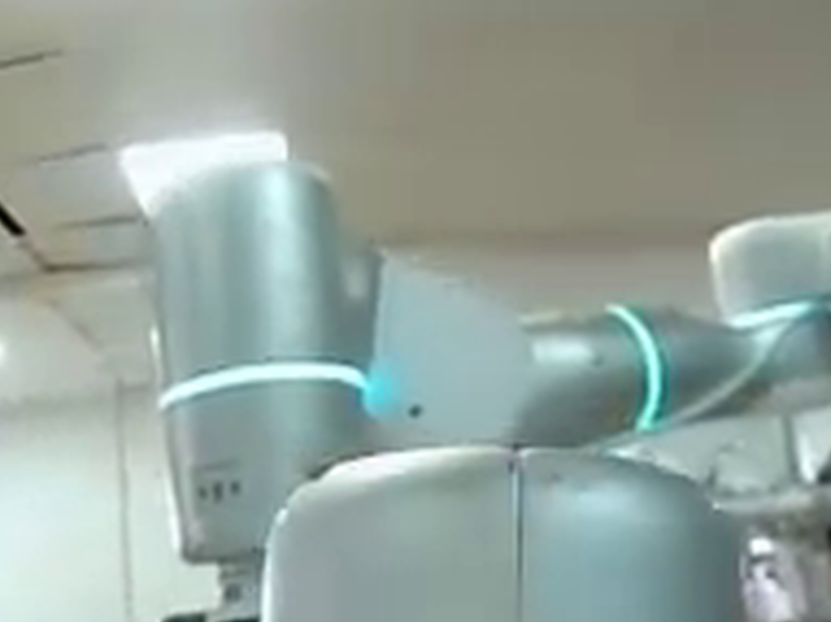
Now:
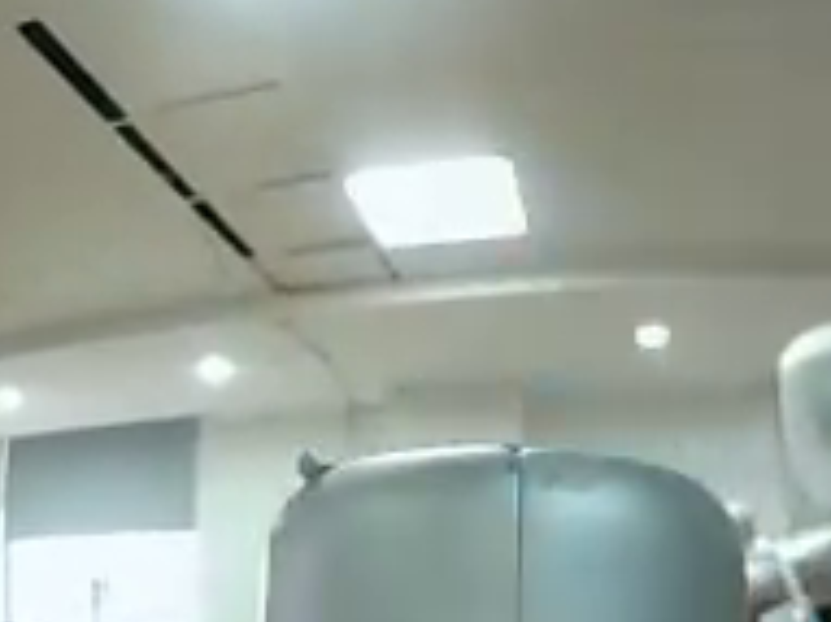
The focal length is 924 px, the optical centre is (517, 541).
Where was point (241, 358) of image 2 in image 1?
[9, 341]
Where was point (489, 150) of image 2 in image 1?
[265, 124]
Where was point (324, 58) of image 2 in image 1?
[104, 25]
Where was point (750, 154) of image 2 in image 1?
[533, 129]
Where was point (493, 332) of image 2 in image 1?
hidden
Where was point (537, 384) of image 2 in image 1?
hidden
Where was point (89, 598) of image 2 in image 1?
out of view
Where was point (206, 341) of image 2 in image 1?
out of view
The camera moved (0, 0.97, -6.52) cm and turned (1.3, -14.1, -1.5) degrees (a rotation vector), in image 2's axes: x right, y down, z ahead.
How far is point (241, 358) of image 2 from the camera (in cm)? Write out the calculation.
Same point in image 1: (9, 341)
Lens distortion: too large to triangulate
Depth ≈ 458.7 cm
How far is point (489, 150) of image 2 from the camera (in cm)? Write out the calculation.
Same point in image 1: (265, 124)
Lens distortion: too large to triangulate
Depth ≈ 296.8 cm
